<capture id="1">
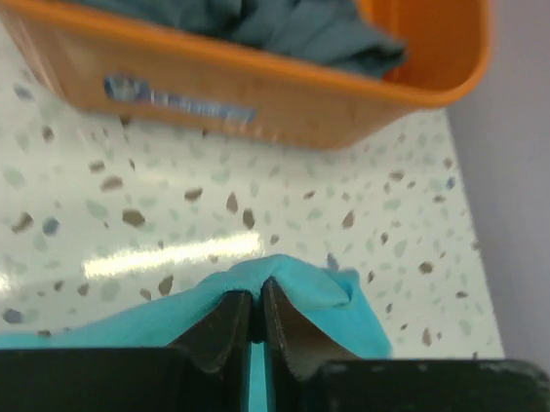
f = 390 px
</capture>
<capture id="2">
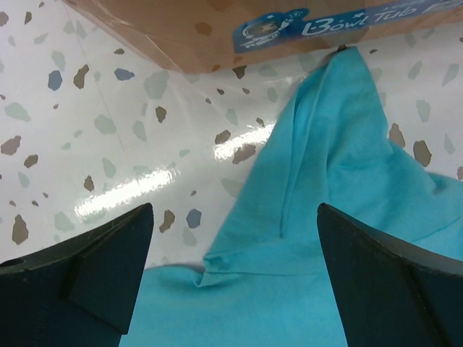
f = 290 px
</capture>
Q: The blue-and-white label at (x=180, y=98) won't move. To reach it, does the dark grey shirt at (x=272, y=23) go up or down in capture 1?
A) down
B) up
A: A
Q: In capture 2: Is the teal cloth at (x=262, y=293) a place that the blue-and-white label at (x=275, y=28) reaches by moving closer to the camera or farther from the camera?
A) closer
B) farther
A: B
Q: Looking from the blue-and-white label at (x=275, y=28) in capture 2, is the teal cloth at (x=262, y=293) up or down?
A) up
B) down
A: B
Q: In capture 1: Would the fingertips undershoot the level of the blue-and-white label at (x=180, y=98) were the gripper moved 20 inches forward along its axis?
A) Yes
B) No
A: B
